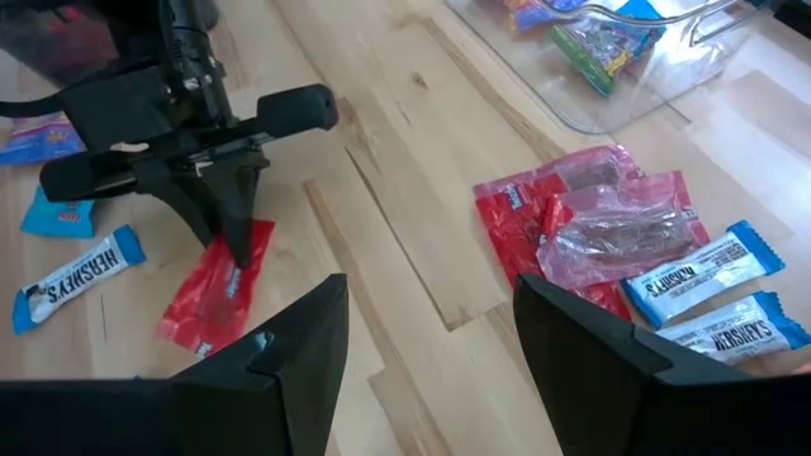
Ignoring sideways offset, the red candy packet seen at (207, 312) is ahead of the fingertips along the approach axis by 13.7 centimeters.
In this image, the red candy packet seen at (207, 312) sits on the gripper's left.
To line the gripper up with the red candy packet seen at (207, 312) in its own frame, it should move 14.1 centimeters to the left and 9.3 centimeters down.
